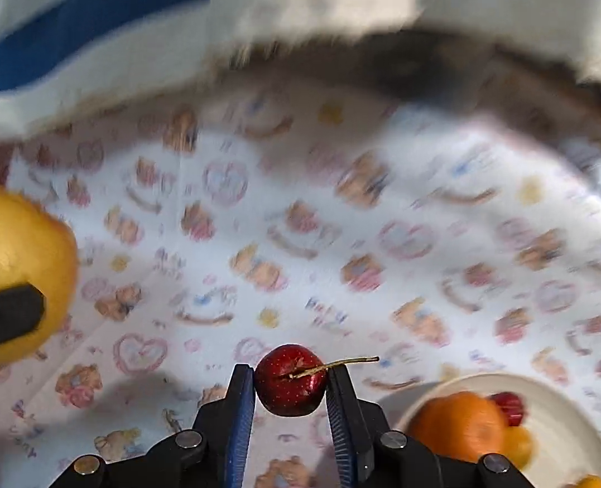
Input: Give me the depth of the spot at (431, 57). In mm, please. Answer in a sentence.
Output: Measured from the camera, the spot at (431, 57) is 182 millimeters away.
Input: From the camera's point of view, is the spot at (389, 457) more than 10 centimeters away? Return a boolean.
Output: False
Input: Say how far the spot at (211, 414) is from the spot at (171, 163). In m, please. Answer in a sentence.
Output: The estimated distance from the spot at (171, 163) to the spot at (211, 414) is 0.203 meters.
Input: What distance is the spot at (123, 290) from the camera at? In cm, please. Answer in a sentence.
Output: From the viewpoint of this photo, the spot at (123, 290) is 22.9 centimeters away.
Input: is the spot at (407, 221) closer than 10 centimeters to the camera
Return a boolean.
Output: False
